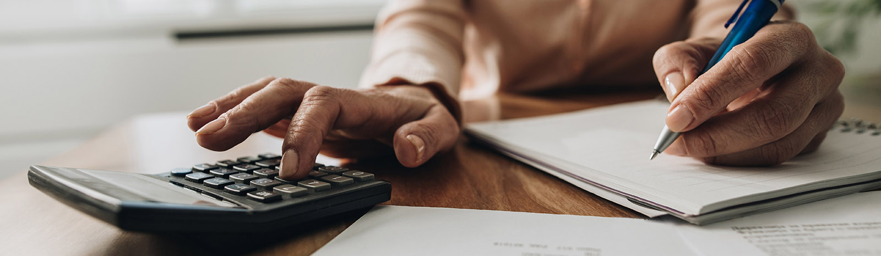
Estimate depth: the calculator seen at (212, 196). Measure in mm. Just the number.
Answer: 262
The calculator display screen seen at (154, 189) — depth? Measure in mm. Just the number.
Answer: 244
